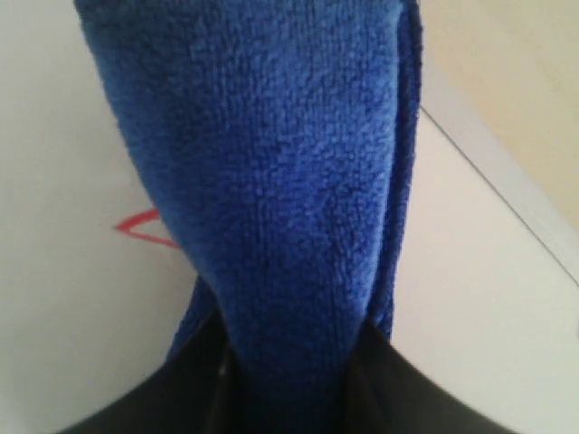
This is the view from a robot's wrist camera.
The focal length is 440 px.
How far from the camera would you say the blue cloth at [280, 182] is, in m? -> around 0.077 meters
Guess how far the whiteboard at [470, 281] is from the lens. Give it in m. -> around 0.165 meters
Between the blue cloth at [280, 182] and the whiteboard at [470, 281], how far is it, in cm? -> around 11.6 centimeters
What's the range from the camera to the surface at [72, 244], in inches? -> around 4.7 inches
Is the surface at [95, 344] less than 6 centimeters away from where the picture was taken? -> no
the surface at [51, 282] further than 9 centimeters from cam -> yes
